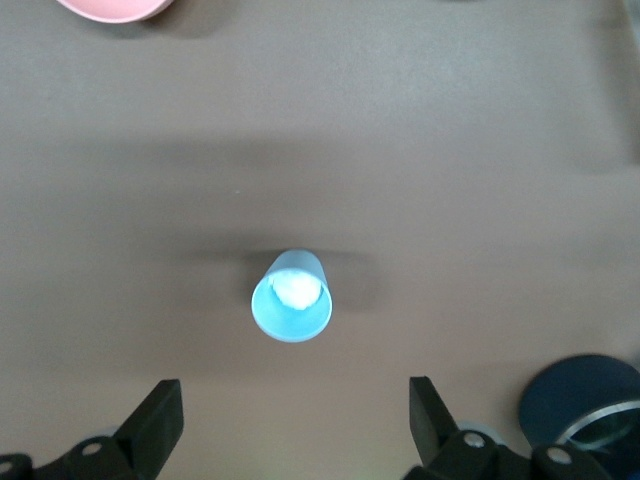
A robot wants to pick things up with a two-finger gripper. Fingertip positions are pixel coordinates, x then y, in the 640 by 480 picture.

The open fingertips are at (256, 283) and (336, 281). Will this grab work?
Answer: Yes

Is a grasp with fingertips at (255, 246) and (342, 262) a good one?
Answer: No

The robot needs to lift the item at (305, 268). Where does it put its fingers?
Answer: [[257, 270], [335, 286]]

